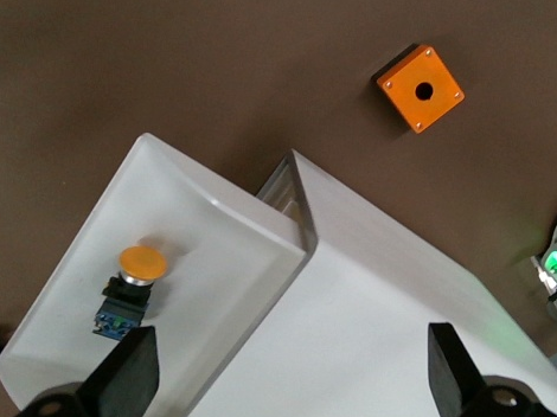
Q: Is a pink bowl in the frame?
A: No.
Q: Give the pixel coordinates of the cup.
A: I can't see the cup here.
